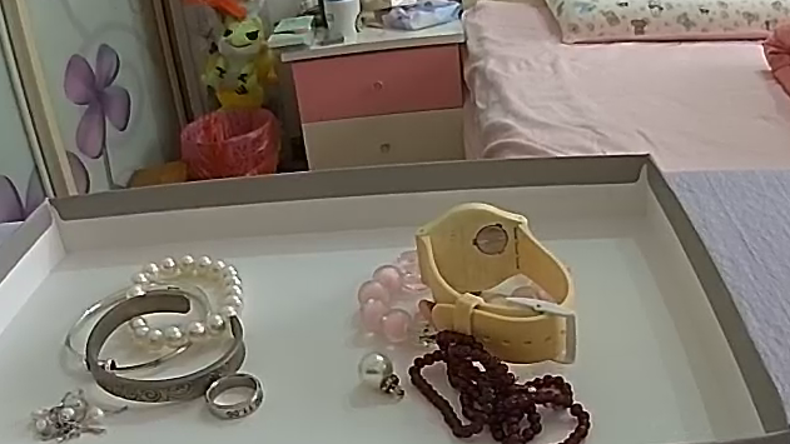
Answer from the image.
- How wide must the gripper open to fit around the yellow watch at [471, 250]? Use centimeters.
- ~5.6 centimeters
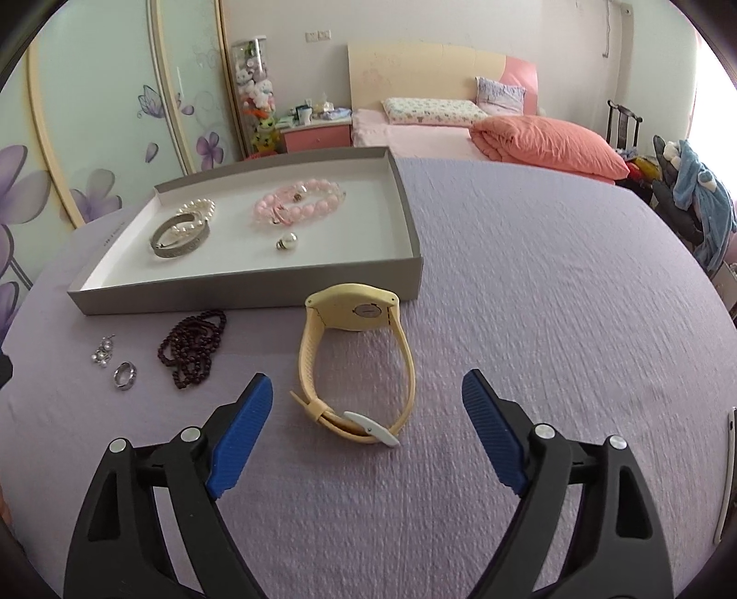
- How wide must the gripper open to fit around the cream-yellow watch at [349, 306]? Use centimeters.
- ~5.4 centimeters
